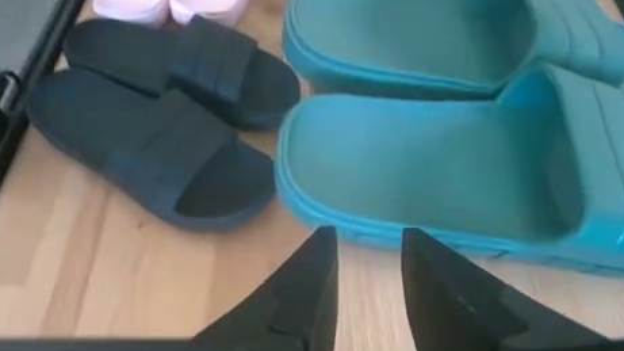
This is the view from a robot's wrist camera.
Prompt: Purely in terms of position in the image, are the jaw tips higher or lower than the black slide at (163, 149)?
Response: lower

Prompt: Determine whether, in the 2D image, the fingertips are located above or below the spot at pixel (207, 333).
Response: above

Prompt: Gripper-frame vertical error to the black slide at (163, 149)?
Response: down: 0.046m

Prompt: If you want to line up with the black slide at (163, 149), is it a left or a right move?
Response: left

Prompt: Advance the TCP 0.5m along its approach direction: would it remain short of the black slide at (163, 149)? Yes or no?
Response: no

